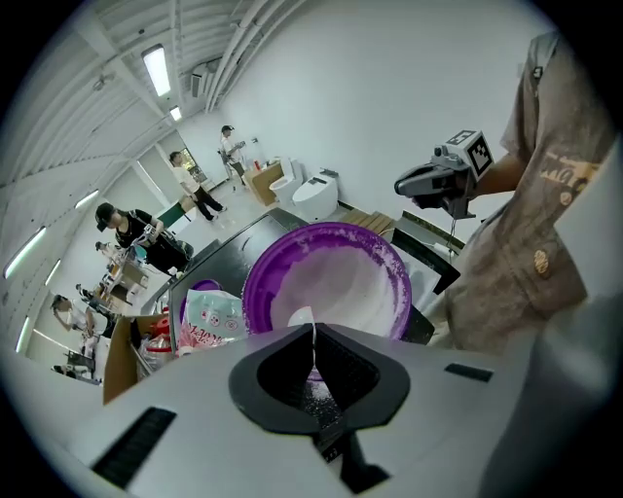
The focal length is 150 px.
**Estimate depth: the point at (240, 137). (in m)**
3.41 m.

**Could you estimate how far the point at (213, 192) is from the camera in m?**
4.47 m.

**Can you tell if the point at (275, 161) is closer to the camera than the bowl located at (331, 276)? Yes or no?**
No.

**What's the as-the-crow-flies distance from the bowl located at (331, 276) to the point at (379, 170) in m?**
1.65 m.

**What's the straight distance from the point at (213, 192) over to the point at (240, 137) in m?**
2.14 m.

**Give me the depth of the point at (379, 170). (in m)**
1.37 m.

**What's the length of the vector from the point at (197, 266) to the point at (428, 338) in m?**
0.70 m.

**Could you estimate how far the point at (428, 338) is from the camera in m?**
0.20 m.

